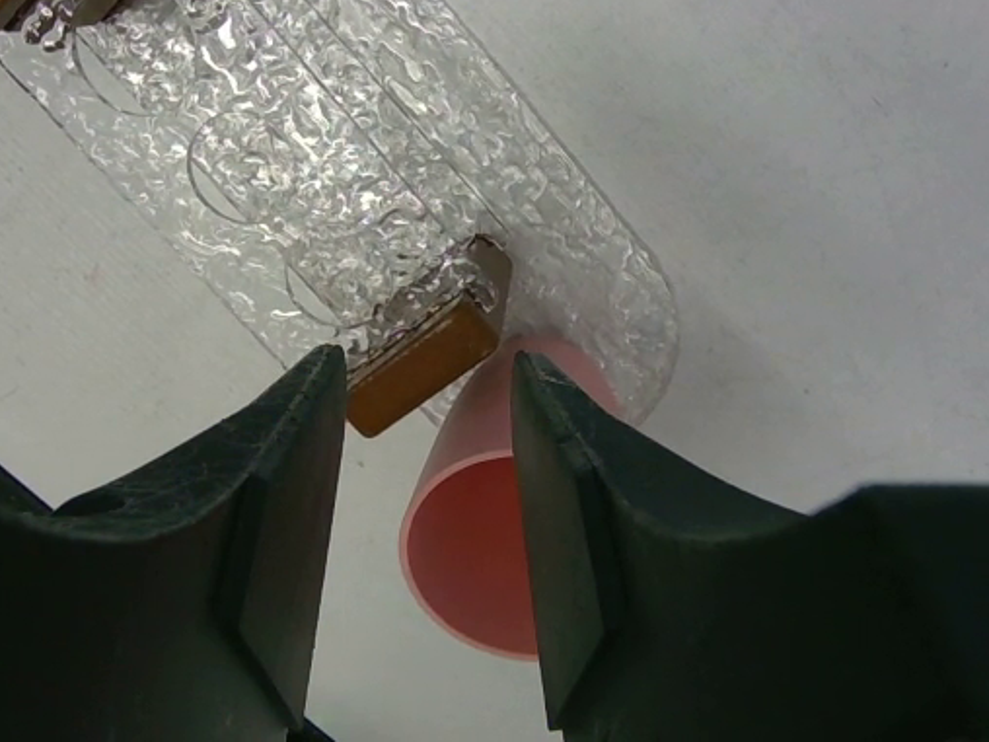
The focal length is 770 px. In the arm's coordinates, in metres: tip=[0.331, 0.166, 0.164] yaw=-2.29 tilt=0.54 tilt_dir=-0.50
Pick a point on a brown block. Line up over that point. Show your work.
Brown block: at (458, 333)
Going straight down, the gripper lands at: (484, 181)
Offset right in the image ≈ -0.001 m
Offset up in the image ≈ -0.029 m
Image right, in the arm's axes = (cos(yaw), sin(yaw)) = (cos(-2.29), sin(-2.29)) = (-0.659, -0.752)
Image up, in the arm's axes = (-sin(yaw), cos(yaw)) = (0.752, -0.659)
Move = offset right × image right + offset up × image up = -0.001 × (-0.659, -0.752) + (-0.029) × (0.752, -0.659) = (-0.021, 0.020) m
New position = tip + move = (0.331, 0.166) + (-0.021, 0.020) = (0.310, 0.186) m
Distance to move = √((-0.021)² + 0.020²) = 0.029 m
Lined up already (within 0.02 m)? 0.029 ≥ 0.02, so no
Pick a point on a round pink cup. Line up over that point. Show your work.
Round pink cup: at (464, 548)
Going straight down, the gripper lands at: (484, 181)
Offset right in the image ≈ 0.003 m
Offset up in the image ≈ -0.106 m
Image right, in the arm's axes = (cos(yaw), sin(yaw)) = (cos(-2.29), sin(-2.29)) = (-0.659, -0.752)
Image up, in the arm's axes = (-sin(yaw), cos(yaw)) = (0.752, -0.659)
Move = offset right × image right + offset up × image up = 0.003 × (-0.659, -0.752) + (-0.106) × (0.752, -0.659) = (-0.082, 0.068) m
New position = tip + move = (0.331, 0.166) + (-0.082, 0.068) = (0.249, 0.234) m
Distance to move = √((-0.082)² + 0.068²) = 0.107 m
Lined up already (within 0.02 m)? 0.107 ≥ 0.02, so no
